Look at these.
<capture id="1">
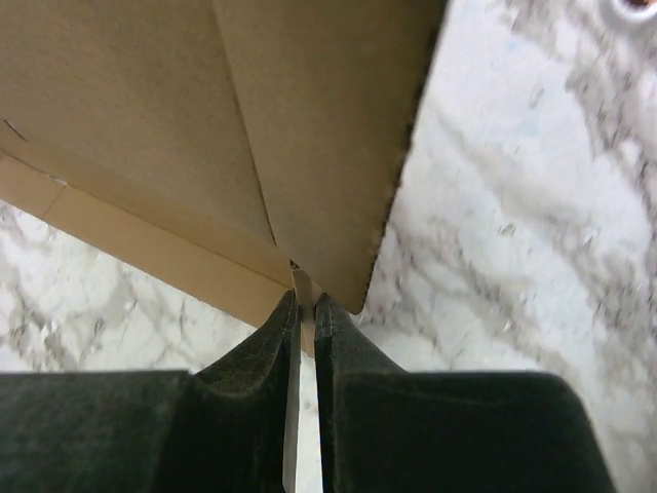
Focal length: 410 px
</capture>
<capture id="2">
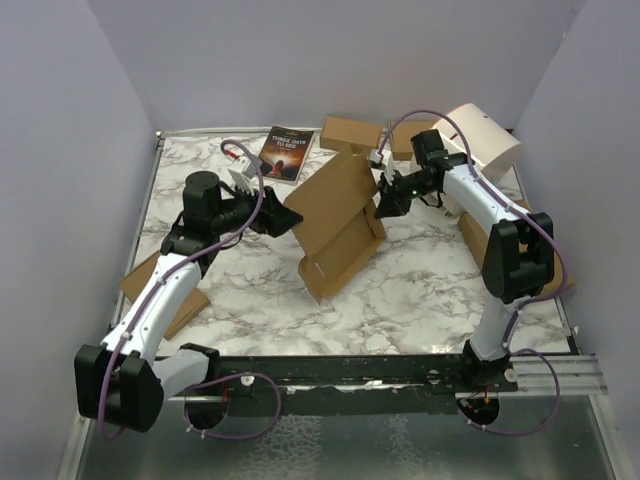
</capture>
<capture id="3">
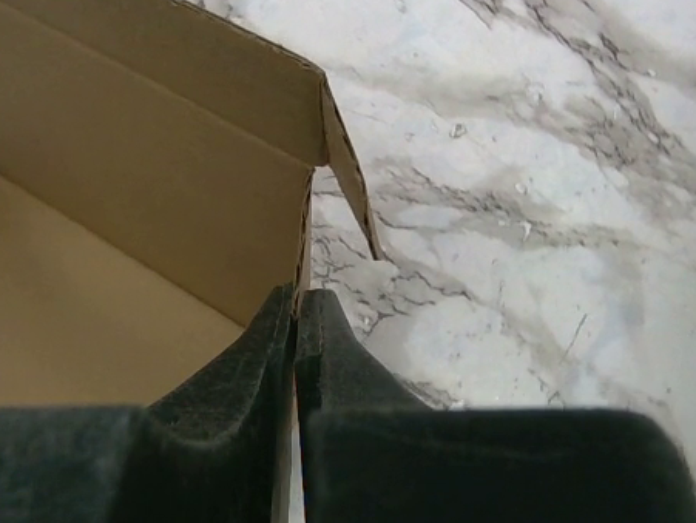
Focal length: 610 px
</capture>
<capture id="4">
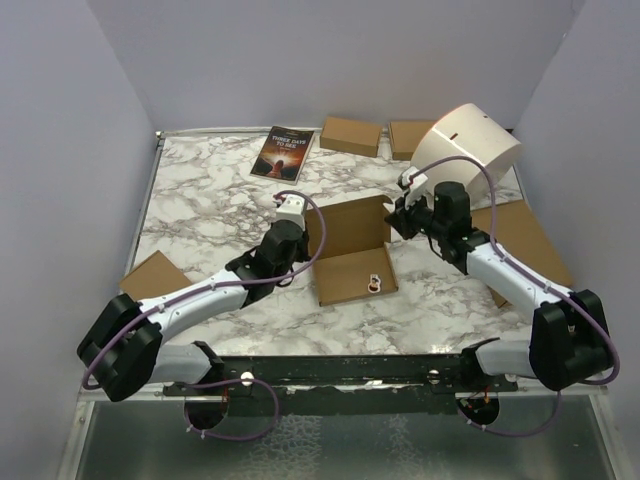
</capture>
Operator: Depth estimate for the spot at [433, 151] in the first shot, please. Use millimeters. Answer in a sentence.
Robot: The distance between the lens and the spot at [433, 151] in the first shot is 248mm.
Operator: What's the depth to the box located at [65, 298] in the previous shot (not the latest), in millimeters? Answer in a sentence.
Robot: Relative to the camera, the box located at [65, 298] in the previous shot (not the latest) sits at a depth of 281mm.
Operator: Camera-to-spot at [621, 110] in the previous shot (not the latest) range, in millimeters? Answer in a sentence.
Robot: The spot at [621, 110] in the previous shot (not the latest) lies at roughly 303mm from the camera.
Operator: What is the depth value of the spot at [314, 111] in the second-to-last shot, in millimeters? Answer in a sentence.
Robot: The camera sees the spot at [314, 111] in the second-to-last shot at a depth of 132mm.
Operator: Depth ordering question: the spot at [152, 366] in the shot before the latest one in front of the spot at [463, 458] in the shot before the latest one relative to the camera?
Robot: No
